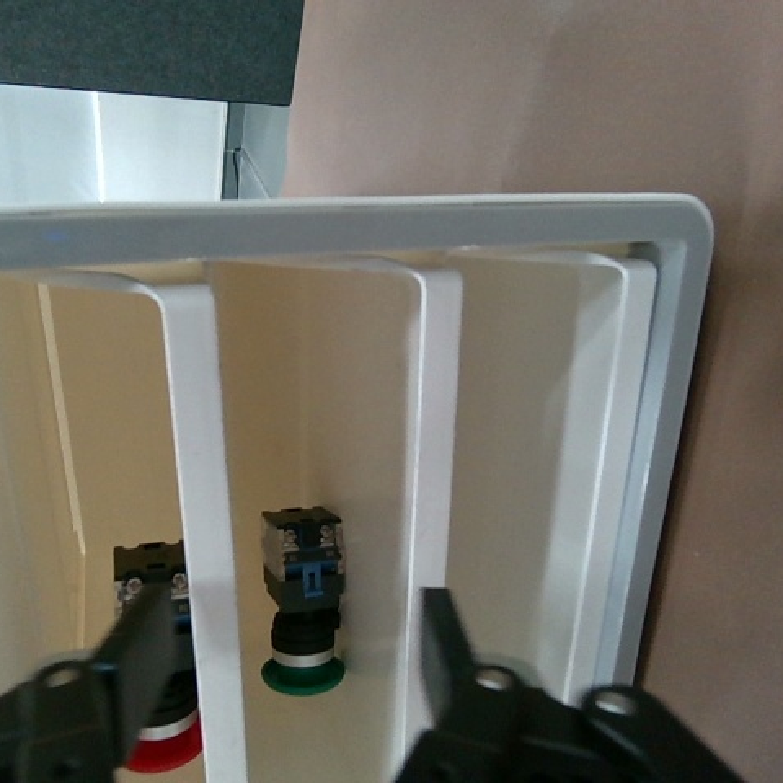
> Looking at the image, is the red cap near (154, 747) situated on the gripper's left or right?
Hmm, left.
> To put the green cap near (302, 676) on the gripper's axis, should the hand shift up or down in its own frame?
Move the gripper down.
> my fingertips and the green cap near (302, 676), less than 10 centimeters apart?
nope
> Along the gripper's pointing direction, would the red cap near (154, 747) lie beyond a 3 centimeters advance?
yep
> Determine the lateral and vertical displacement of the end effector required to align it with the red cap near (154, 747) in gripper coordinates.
You'd move 5.6 centimeters to the left and 7.3 centimeters down.
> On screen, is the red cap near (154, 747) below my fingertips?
Yep.
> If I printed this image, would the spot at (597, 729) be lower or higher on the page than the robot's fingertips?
The spot at (597, 729) is lower in the image.
